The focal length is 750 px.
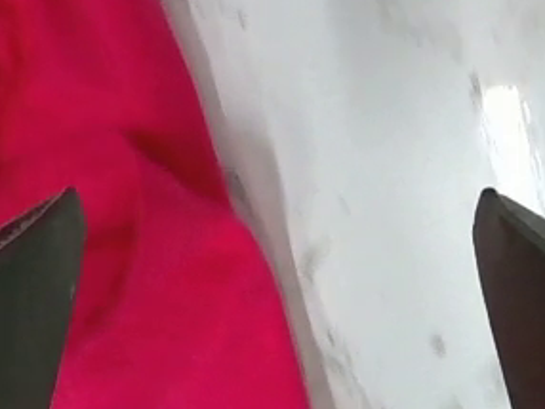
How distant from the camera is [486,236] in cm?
14.6

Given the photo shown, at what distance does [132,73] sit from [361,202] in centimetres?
9.5

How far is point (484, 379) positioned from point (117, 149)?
16.2cm

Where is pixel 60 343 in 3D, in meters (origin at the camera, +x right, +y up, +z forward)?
(-0.039, -0.025, 0.140)

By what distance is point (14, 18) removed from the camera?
0.259 m

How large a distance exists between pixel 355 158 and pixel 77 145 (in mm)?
102

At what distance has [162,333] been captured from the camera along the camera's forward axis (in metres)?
0.293

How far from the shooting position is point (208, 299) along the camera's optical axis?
0.942 feet

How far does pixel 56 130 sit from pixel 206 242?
2.72 inches

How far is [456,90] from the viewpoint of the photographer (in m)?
0.257

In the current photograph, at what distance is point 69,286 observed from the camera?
14.4 cm

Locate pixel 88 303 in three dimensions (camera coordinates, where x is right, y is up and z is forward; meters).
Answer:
(-0.070, -0.037, 0.292)

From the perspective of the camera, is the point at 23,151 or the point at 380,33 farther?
the point at 23,151

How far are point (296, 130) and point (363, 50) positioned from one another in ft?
0.124

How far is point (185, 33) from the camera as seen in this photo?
266 mm

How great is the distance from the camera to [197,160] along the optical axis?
26.8cm

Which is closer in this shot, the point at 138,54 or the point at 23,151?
the point at 138,54

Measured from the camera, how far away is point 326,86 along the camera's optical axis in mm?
263

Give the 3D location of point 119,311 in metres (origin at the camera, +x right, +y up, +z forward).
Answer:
(-0.058, -0.040, 0.292)
